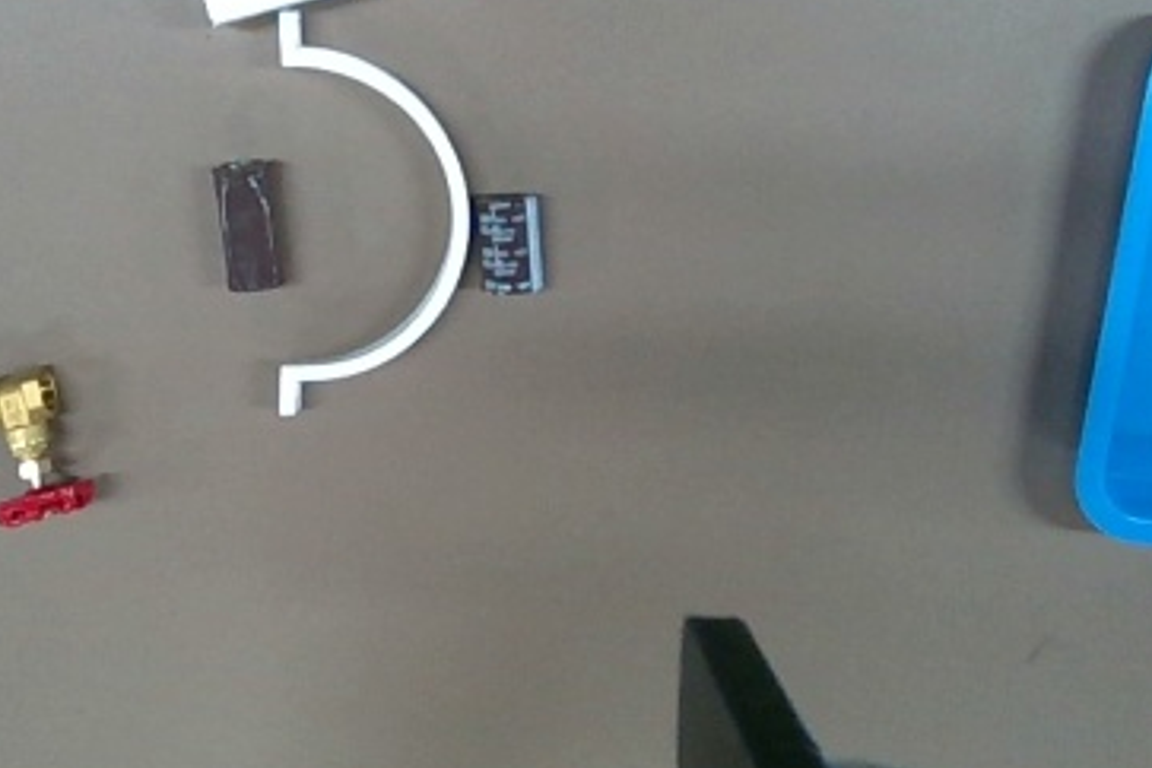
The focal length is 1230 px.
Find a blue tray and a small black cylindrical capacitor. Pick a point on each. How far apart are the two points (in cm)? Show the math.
Blue tray: at (1147, 398), depth ≈ 62.4 cm
Small black cylindrical capacitor: at (512, 242), depth ≈ 59.9 cm
Offset in the image plane ≈ 33.7 cm
Depth offset = 62.4 - 59.9 = 2.5 cm
Straight-line distance = √(offset in the image plane² + depth offset²) = √(33.7² + 2.5²) = 33.8 cm
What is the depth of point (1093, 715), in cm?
65.6
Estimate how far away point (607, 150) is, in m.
0.610
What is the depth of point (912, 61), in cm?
60.1
